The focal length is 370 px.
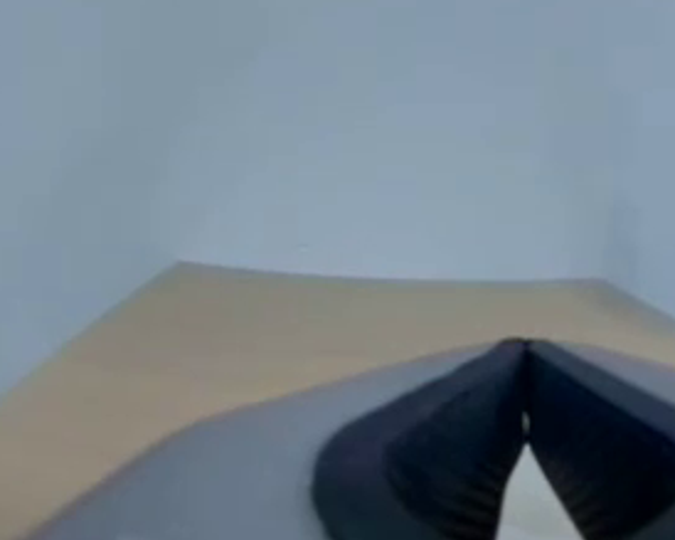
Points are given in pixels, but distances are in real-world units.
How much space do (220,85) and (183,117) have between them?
8.7 centimetres

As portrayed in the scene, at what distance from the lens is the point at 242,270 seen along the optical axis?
711 millimetres

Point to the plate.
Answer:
(538, 523)

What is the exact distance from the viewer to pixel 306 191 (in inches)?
26.24

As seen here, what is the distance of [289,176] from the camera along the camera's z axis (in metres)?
0.665

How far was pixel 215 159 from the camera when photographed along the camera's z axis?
0.673 metres

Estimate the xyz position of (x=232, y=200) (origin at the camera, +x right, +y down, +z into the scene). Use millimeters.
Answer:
(-185, -113, 686)

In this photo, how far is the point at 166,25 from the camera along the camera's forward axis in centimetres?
63.0

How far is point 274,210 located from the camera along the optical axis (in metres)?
0.682

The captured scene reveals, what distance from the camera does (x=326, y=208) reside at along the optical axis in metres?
0.669

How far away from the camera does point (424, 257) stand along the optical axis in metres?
0.666

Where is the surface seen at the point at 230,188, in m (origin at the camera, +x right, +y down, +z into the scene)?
(-0.190, -0.133, 0.682)

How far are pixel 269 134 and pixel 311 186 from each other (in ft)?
0.380
